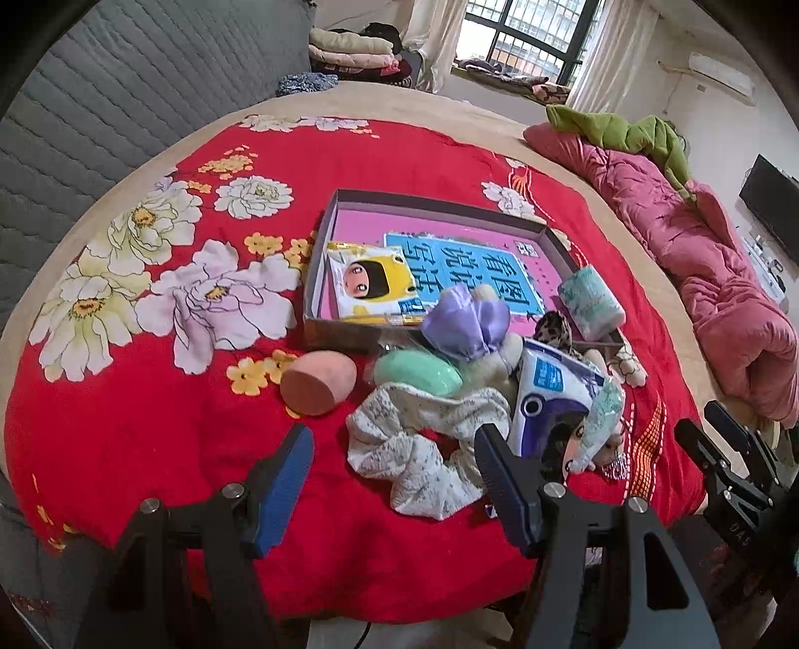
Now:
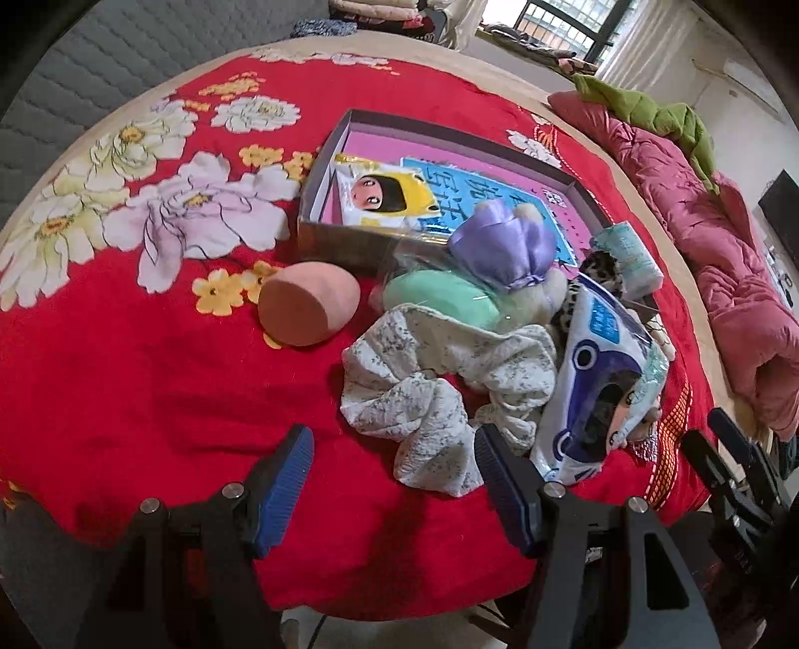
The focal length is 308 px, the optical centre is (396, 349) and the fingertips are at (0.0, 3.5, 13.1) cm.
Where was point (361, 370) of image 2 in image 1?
[360, 432]
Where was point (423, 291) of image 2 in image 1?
[401, 371]
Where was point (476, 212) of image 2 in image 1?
[442, 297]
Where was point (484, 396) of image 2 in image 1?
[455, 443]
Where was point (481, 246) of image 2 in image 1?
[444, 330]
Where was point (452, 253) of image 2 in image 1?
[424, 336]
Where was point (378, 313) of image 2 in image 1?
[370, 387]
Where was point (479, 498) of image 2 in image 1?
[461, 519]
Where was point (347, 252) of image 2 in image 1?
[343, 339]
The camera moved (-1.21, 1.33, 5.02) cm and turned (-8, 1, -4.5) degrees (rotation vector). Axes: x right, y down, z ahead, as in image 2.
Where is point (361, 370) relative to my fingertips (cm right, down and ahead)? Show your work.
Same point in image 1: (360, 432)
Lens distortion: too large to triangulate
Depth by eye ≈ 12.8 cm
Right of the camera = (x - centre x) · depth / focal length = (361 - 396) · 12.8 / 308 = -1.5 cm
Down from the camera = (y - centre y) · depth / focal length = (370 - 349) · 12.8 / 308 = 0.9 cm
From the fingertips = (right, down, depth) - fingertips = (-1.5, 0.9, 12.8) - (0.0, 3.5, 13.1) = (-1.5, -2.6, -0.3) cm
Between the fingers? no
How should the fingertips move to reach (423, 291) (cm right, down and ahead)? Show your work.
Same point in image 1: (401, 371)
Lens distortion: small
Without the rotation = (401, 371) rotated by (8, -1, 4.5) degrees = (396, 328)
Shift in y = 328 - 291 = 37 px
Pixels from centre = 328 - 349 = -21 px
Depth = (focal length · move down - pixels from centre · move ahead) / shift = (308 · 1.33 - (-21) · 5.02) / 37 = (409.64 - (-105.42)) / 37 = 515.06 / 37 = 13.9 cm
Right of the camera = (x - centre x) · depth / focal length = (423 - 396) · 13.9 / 308 = 1.2 cm
Down from the camera = (y - centre y) · depth / focal length = (291 - 349) · 13.9 / 308 = -2.6 cm
From the fingertips = (right, down, depth) - fingertips = (1.2, -2.6, 13.9) - (0.0, 3.5, 13.1) = (1.2, -6.1, 0.8) cm
Between the fingers? no
